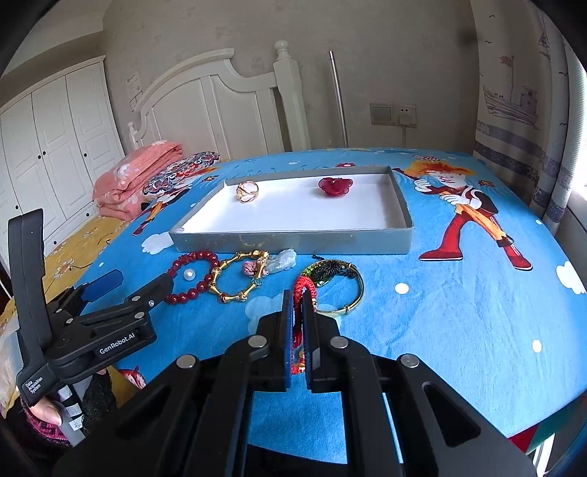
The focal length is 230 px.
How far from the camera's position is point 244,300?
19.7cm

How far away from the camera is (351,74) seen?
2.094 feet

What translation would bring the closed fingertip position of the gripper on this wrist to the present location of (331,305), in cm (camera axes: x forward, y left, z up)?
(5.0, -2.8, -1.4)

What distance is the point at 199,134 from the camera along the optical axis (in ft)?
3.470

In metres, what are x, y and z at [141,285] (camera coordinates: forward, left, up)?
(0.242, 0.200, -0.055)

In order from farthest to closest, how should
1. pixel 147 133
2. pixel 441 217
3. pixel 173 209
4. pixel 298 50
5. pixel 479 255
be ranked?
pixel 147 133 → pixel 298 50 → pixel 173 209 → pixel 441 217 → pixel 479 255

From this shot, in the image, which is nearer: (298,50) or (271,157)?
(271,157)

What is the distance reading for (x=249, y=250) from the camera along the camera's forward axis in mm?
248

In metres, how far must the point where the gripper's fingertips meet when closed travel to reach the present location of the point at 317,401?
0.066

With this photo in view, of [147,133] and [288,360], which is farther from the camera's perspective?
[147,133]

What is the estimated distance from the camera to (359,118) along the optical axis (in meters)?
0.737

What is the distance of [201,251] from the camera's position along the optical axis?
260 mm

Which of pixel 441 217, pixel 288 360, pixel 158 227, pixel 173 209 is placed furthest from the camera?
pixel 173 209

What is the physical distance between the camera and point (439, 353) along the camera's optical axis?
12.1 cm

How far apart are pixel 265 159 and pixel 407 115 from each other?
1.785 feet

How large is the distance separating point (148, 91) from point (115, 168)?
0.569 meters

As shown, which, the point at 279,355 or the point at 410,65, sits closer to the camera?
the point at 279,355

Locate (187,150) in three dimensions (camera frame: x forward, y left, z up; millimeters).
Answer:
(1170, 644, 550)

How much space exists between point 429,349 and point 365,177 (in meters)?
0.269

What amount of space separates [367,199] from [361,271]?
0.135m

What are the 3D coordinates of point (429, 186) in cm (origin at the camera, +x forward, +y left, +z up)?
(31.0, -21.6, 9.1)

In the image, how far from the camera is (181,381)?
0.051 metres

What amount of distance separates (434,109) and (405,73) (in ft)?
0.531

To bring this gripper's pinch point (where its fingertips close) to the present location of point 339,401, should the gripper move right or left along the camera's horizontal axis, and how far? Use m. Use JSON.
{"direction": "right", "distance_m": 0.027}

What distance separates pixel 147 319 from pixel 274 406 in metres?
0.097

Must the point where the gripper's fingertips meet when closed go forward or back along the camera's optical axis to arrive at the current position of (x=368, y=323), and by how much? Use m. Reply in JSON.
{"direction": "forward", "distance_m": 0.028}

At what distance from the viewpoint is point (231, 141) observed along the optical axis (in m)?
1.008
